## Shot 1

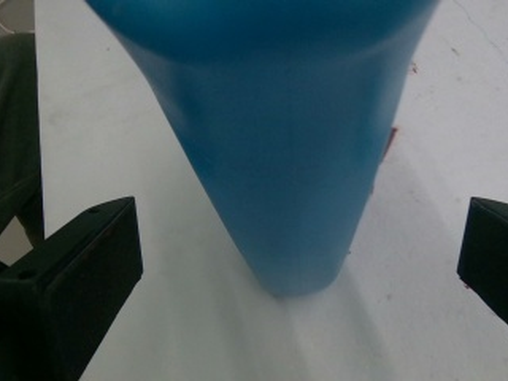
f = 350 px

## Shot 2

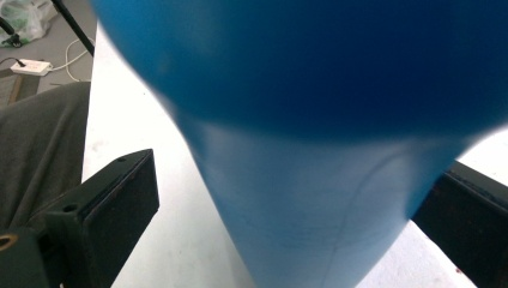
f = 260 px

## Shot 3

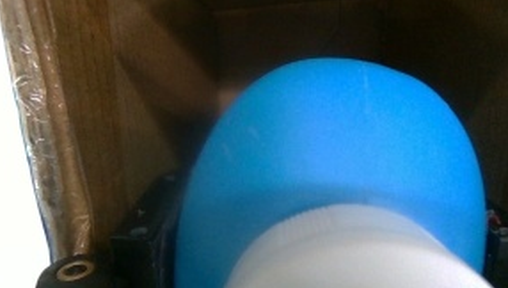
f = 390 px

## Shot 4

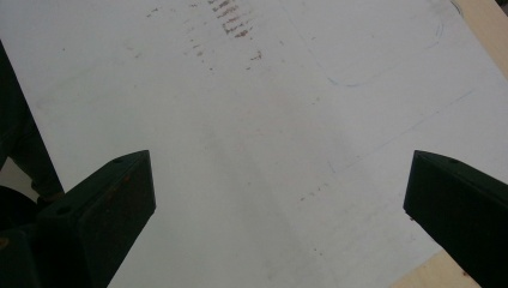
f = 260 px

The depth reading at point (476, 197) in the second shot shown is 0.066m.
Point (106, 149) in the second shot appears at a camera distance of 0.216m.
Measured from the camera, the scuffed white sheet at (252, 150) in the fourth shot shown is 0.276m away.
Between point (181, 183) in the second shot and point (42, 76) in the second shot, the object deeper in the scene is point (42, 76) in the second shot.
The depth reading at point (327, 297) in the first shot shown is 0.166m.
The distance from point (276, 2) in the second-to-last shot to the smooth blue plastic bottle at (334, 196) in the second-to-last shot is 0.166m.
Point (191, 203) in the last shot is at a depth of 0.261m.
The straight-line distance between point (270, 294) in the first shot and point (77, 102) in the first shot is 0.185m.
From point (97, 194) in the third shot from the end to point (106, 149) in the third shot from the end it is 0.172m.
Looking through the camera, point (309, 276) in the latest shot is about 0.256m away.
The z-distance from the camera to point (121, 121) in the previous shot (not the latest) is 0.078m.
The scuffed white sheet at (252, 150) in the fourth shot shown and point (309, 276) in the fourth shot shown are 0.138m apart.
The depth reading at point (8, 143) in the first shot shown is 0.372m.
